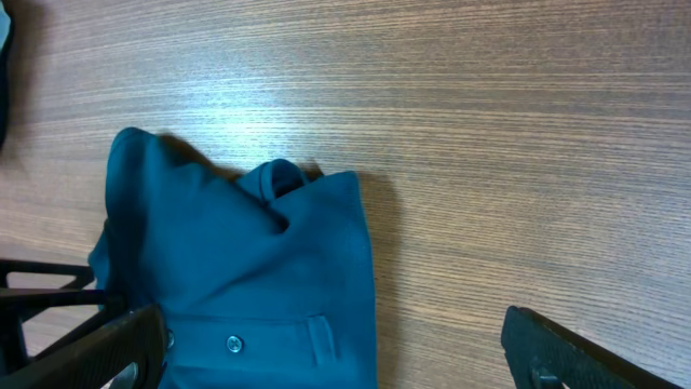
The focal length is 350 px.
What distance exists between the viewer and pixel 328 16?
259 millimetres

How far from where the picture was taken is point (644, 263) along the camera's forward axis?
0.686 ft

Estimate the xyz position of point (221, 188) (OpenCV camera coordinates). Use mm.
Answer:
(-87, -4, 254)

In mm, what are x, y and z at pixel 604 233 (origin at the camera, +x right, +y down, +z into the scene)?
(162, 25, 214)

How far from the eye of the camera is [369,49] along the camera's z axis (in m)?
0.251

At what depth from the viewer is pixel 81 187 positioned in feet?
1.164

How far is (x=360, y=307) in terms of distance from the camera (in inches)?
9.12

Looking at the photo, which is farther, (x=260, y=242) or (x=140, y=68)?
(x=140, y=68)

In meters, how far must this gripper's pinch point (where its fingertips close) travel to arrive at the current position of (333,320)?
0.142

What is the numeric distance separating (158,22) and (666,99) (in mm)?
379

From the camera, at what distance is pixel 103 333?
7.3 cm

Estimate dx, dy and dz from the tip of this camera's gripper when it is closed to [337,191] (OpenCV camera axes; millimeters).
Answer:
(-3, -36, 139)

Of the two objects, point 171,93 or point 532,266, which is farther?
point 171,93

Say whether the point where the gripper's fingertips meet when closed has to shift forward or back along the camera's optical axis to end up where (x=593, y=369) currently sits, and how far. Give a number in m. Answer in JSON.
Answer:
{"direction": "back", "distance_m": 0.031}

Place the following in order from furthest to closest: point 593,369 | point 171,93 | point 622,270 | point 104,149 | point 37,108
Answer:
point 37,108 → point 104,149 → point 171,93 → point 622,270 → point 593,369

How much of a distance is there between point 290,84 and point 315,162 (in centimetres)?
6.4

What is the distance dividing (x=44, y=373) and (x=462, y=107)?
0.775 ft

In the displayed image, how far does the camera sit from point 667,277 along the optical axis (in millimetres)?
206

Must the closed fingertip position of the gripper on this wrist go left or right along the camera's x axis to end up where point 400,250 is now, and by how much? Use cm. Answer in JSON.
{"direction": "right", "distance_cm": 4.2}

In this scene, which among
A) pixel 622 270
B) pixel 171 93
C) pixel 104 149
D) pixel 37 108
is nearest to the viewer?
pixel 622 270

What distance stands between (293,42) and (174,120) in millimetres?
130

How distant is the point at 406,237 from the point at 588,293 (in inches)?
4.69

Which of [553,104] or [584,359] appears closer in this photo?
[584,359]

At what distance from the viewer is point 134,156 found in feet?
0.937

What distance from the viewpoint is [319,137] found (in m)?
0.269

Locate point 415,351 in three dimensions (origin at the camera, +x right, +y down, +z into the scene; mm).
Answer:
(54, 117, 258)

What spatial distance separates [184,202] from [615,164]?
29.0cm
